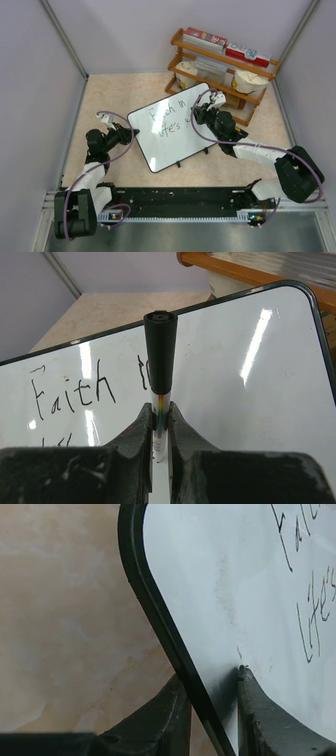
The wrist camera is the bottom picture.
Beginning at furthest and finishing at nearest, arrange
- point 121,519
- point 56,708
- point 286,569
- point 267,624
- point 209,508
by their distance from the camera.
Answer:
point 56,708 → point 286,569 → point 267,624 → point 209,508 → point 121,519

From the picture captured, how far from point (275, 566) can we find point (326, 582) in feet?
0.336

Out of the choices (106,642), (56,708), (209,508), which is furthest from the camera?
(106,642)

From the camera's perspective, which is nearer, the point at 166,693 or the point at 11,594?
the point at 166,693

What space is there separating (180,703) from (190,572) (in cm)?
4.3

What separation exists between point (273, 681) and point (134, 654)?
137 mm

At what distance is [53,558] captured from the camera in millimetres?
285

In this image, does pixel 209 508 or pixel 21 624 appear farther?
pixel 21 624

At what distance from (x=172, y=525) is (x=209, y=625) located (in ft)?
0.125

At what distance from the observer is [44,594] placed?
26.8 cm

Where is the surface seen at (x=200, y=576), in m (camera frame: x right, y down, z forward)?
(0.012, -0.019, 0.118)

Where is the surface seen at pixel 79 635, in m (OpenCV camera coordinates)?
(-0.067, 0.004, 0.266)

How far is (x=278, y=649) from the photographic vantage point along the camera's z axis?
17.6 cm

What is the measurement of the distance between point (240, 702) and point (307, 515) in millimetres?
158

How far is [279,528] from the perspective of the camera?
6.82 inches

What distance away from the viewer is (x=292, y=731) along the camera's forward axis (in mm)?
77

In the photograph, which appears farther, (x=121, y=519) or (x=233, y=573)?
(x=233, y=573)

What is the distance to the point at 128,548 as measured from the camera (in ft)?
0.306

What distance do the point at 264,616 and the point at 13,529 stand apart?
0.716 feet

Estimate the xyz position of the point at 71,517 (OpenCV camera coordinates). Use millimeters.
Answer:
(-85, -100, 310)

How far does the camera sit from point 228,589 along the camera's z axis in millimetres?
133

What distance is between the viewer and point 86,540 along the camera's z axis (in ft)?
1.011

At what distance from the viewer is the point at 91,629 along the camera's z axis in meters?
0.273
